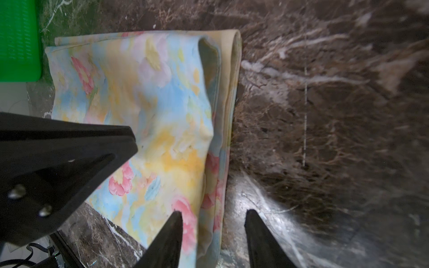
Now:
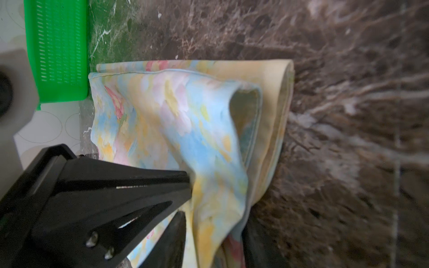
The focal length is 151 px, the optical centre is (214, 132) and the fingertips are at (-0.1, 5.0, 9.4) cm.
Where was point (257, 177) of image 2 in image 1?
[223, 115]
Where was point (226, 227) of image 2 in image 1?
[206, 147]
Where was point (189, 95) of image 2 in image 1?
[169, 45]
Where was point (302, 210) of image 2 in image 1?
[257, 130]
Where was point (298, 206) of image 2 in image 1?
[254, 129]
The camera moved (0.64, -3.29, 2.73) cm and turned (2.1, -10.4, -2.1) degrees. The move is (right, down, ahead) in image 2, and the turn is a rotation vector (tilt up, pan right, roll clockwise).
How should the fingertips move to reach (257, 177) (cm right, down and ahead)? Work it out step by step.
Same point in image 1: (223, 115)
Lens distortion: small
With the camera's turn undone = (223, 115) rotated by (-2.1, 10.4, 2.1) degrees = (252, 121)
Disparity in y = 121 − 177 = -56 px
Pixels from centre = 121 − 132 = -11 px
Depth = (focal length × move down − pixels from centre × move ahead) / disparity = (151 × (-3.29) − (-11) × 2.73) / (-56) = (-496.79 − (-30.03)) / (-56) = -466.76 / (-56) = 8.3 cm
Right of the camera ≈ 2.4 cm
Down from the camera ≈ 2.3 cm
From the fingertips = (right, down, depth) − fingertips = (2.4, 2.3, 8.3) − (-0.1, 5.0, 9.4) = (2.5, -2.7, -1.1) cm
Is that point where the fingertips would close? no
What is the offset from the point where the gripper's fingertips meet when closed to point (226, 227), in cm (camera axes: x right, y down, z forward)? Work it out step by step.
Same point in image 1: (206, 147)
Lens distortion: small
With the camera's turn undone = (206, 147) rotated by (-2.1, 10.4, 2.1) degrees = (233, 153)
Disparity in y = 153 − 227 = -74 px
Pixels from centre = 153 − 132 = 21 px
Depth = (focal length × move down − pixels from centre × move ahead) / disparity = (151 × (-3.29) − 21 × 2.73) / (-74) = (-496.79 − 57.33) / (-74) = -554.12 / (-74) = 7.5 cm
Right of the camera ≈ 0.6 cm
Down from the camera ≈ 4.4 cm
From the fingertips = (right, down, depth) − fingertips = (0.6, 4.4, 7.5) − (-0.1, 5.0, 9.4) = (0.7, -0.6, -1.9) cm
Is that point where the fingertips would close? maybe
